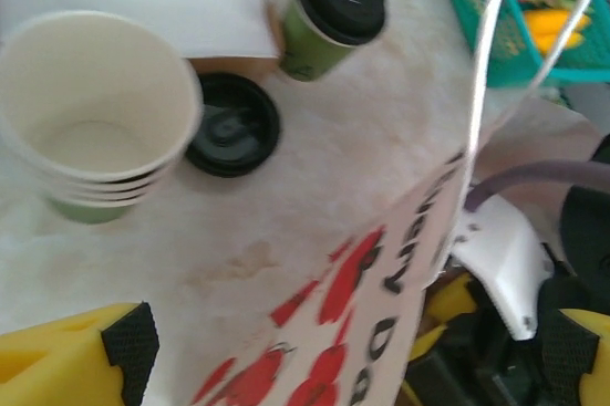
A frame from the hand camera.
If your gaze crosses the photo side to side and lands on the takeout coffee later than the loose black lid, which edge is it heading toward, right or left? Right.
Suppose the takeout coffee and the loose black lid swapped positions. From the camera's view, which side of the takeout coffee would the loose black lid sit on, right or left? Right.
